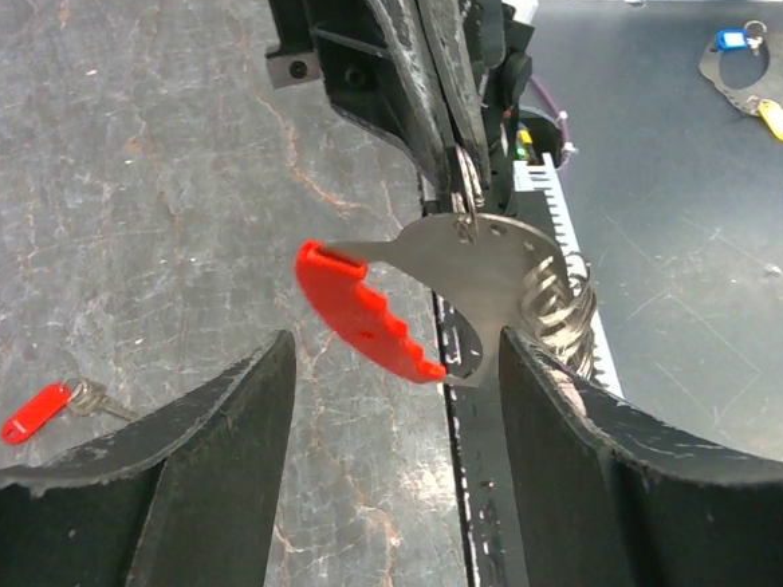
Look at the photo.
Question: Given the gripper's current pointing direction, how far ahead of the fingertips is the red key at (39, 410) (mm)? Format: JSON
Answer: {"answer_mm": 96}

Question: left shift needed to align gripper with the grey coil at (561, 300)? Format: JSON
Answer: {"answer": false}

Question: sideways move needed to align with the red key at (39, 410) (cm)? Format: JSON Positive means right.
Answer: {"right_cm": -24.5}

